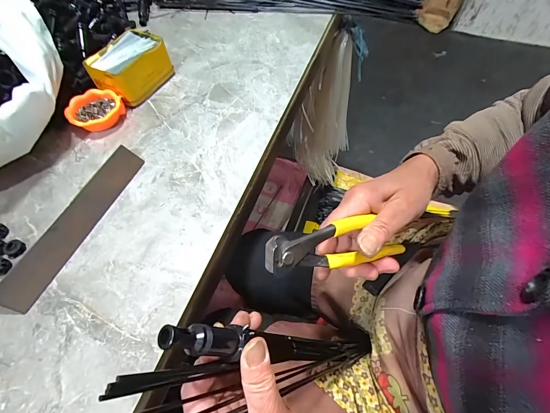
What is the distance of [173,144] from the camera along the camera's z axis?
0.437 metres

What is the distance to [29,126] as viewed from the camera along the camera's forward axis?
368 millimetres

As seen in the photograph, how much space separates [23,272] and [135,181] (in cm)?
15.6

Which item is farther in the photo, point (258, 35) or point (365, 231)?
point (258, 35)

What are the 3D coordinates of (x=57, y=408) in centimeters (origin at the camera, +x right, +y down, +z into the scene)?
(-19.3, 17.9, 26.3)

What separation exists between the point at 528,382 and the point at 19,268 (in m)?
0.440

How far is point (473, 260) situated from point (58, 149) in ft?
1.750

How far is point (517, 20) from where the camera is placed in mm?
1858

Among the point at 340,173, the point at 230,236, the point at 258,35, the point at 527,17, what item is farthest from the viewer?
the point at 527,17

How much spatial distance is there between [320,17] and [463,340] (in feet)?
2.138

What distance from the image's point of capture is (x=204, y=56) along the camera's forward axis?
22.33 inches

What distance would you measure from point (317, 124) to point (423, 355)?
0.794 metres

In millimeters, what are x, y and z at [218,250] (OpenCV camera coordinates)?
(-68, 53, 353)

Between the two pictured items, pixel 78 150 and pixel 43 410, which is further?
pixel 78 150

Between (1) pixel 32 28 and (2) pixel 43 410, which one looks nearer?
(2) pixel 43 410

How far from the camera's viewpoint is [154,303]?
0.309 m

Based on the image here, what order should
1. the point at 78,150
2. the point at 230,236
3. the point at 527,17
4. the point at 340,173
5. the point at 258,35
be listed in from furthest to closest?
the point at 527,17 → the point at 340,173 → the point at 258,35 → the point at 78,150 → the point at 230,236

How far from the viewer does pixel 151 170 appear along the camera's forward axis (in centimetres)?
41.0

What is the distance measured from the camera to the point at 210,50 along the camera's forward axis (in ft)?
1.908

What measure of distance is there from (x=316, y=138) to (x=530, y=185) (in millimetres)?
843

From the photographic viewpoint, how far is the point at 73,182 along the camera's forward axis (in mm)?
405

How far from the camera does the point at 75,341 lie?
29.2 centimetres

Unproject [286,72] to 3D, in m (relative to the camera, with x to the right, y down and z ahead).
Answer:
(0.020, -0.236, 0.524)
